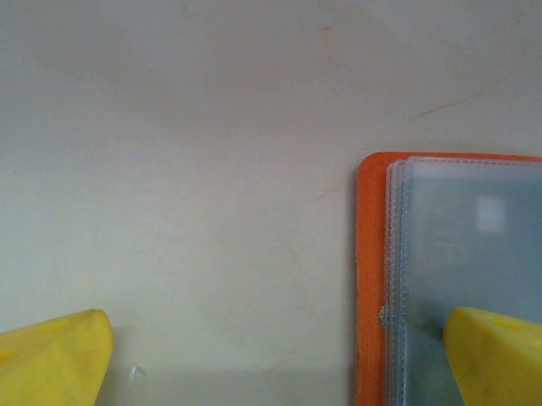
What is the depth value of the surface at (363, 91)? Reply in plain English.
It's 0.115 m away.
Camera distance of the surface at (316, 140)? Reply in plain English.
Somewhere near 0.112 m.
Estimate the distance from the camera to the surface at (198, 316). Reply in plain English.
0.104 m.
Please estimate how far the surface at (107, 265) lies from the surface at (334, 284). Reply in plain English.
Around 0.072 m, point to point.
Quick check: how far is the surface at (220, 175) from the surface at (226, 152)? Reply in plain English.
Looks like 0.008 m.
